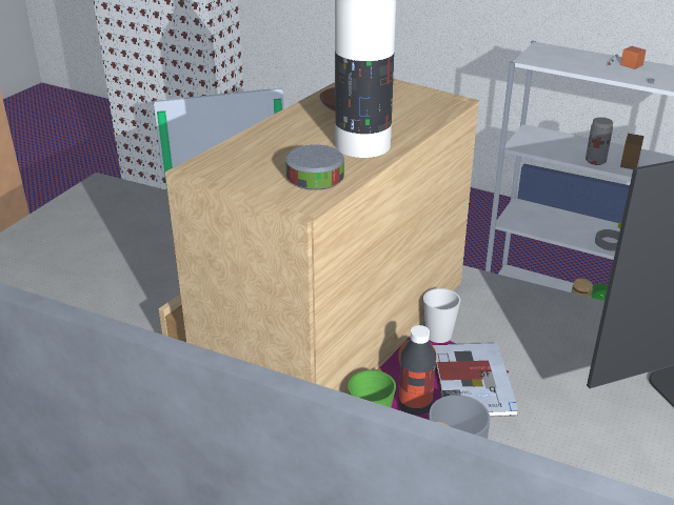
I want to know how far the cup at (440, 314) is from the camera. [m] 1.48
So is the point at (408, 332) further from the camera than 0.81 m, would you say? Reply YES or NO. YES
Report the depth difference of the point at (479, 346) with respect to the point at (282, 218). [m] 0.36
need distance the book at (476, 376) to the bottle at (417, 372)
[m] 0.16
quick q: the bottle at (417, 372) farther from cam than the point at (402, 88)? Reply YES or NO. NO
Let me know the depth of the point at (538, 368). [m] 1.47
